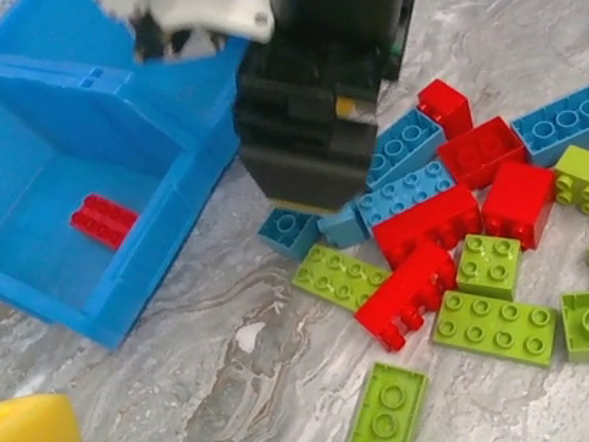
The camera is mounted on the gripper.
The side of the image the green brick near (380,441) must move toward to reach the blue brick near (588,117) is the right.
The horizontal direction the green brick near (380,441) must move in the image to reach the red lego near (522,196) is right.
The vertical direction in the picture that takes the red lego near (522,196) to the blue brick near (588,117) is up.
